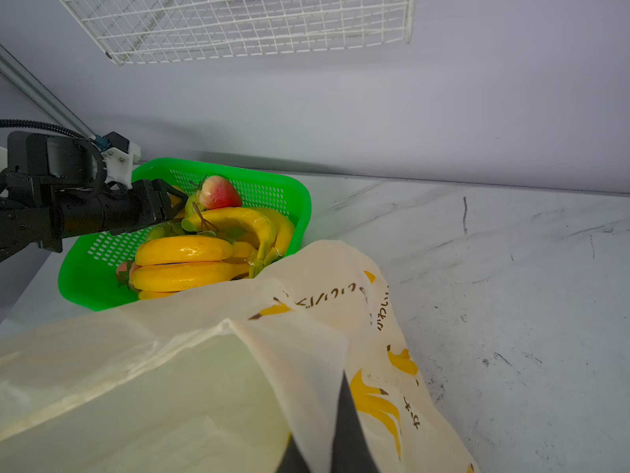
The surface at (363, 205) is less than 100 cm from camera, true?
Yes.
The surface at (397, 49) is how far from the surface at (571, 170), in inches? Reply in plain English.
Straight-line distance, the surface at (571, 170) to the surface at (397, 49): 13.4 in.
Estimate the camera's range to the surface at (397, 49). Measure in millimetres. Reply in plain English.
The camera sees the surface at (397, 49) at a depth of 331 mm.
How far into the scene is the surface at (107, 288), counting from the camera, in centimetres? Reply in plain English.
Relative to the camera, the surface at (107, 288) sits at a depth of 47.0 cm.
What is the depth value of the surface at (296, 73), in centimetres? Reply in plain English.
In this image, the depth of the surface at (296, 73) is roughly 39.3 cm.
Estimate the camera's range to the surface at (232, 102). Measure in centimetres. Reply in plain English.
The depth of the surface at (232, 102) is 47.1 cm.
